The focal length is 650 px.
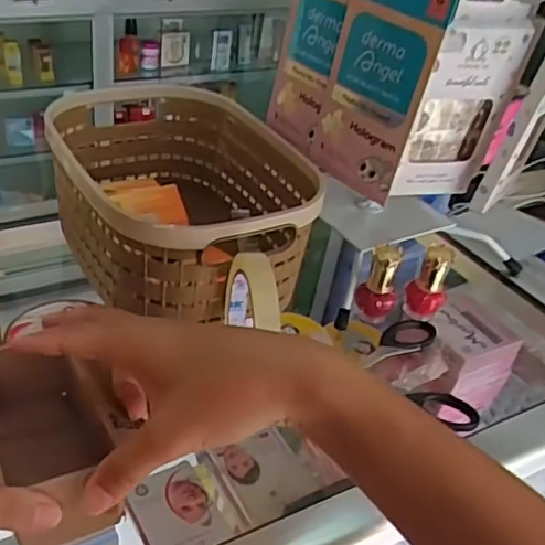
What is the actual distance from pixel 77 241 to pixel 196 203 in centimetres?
13.3

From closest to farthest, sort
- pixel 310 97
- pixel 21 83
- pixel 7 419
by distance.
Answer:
pixel 7 419 → pixel 310 97 → pixel 21 83

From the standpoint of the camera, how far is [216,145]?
56.4 centimetres

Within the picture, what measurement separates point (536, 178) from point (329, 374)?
1.093 meters

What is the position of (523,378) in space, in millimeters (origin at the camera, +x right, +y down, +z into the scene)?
(261, 113, 701)

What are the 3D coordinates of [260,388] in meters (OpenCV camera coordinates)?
(-0.005, 0.047, 0.261)

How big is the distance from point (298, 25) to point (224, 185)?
0.146 meters

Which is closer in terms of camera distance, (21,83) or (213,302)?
(213,302)

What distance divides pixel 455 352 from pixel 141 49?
65.33 inches

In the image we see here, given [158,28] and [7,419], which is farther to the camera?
[158,28]

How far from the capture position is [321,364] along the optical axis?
0.263 meters

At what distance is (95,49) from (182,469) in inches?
57.63

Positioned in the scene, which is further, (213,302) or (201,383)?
(213,302)

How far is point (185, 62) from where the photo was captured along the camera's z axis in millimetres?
1978

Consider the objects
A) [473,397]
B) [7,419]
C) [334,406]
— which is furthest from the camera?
[473,397]

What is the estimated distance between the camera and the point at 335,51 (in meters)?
0.469

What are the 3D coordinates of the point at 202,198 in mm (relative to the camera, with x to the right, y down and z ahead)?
(-65, -68, 602)

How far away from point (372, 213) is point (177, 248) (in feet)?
0.752

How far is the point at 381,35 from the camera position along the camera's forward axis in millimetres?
435

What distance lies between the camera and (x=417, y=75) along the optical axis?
0.422 meters

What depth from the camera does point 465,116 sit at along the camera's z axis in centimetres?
46.7

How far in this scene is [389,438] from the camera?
0.858ft

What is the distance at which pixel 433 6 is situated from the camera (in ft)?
1.330
